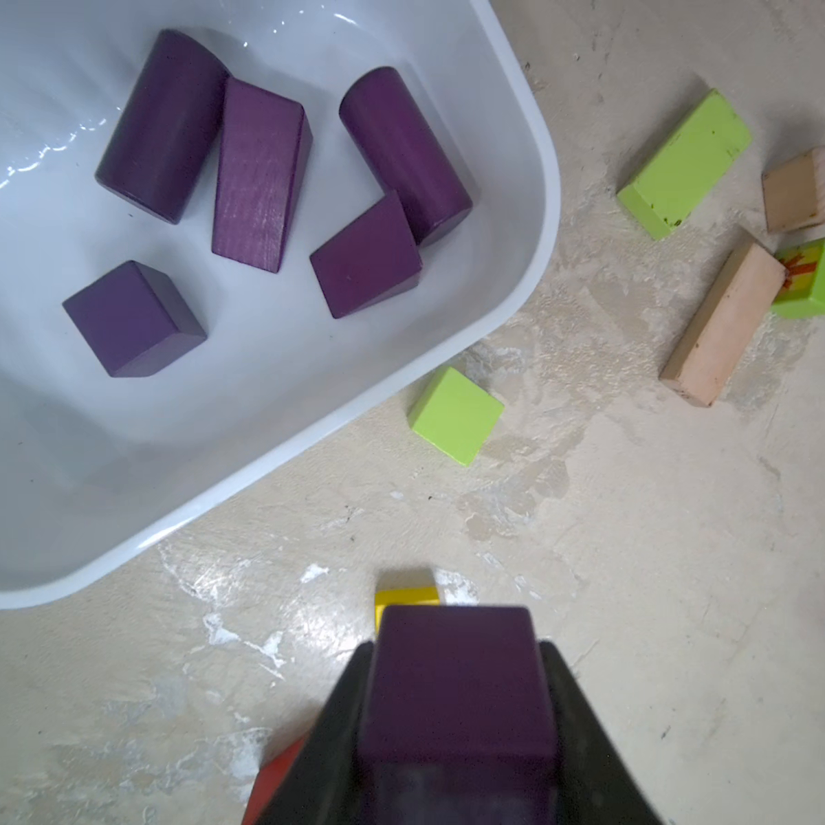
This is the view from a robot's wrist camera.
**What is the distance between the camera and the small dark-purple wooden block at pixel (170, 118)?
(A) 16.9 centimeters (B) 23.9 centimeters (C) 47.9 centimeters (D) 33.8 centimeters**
(A) 16.9 centimeters

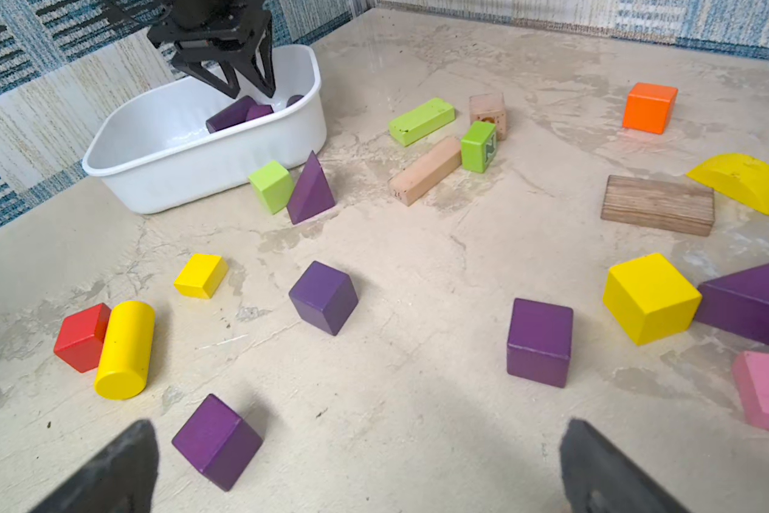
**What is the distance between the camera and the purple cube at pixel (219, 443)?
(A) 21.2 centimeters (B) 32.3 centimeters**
(A) 21.2 centimeters

